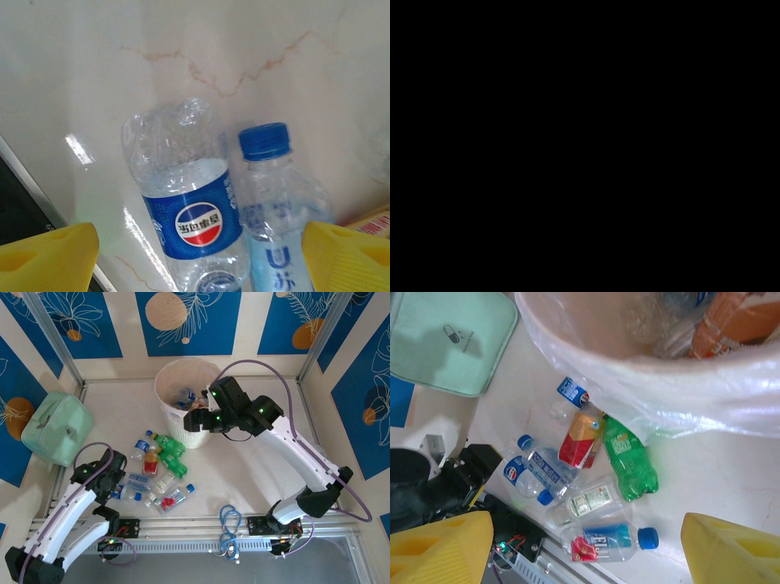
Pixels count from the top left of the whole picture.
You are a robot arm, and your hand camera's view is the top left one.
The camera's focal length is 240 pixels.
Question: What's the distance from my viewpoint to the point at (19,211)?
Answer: 16.8 centimetres

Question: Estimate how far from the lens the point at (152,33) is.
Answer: 17.0 centimetres

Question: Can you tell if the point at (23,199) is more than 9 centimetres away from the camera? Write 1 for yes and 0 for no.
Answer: 1

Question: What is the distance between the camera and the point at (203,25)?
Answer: 17.4 centimetres

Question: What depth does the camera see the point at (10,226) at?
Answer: 16.8 centimetres

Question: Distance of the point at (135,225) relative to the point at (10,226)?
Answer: 8.6 centimetres

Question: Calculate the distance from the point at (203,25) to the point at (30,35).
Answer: 12.0 centimetres

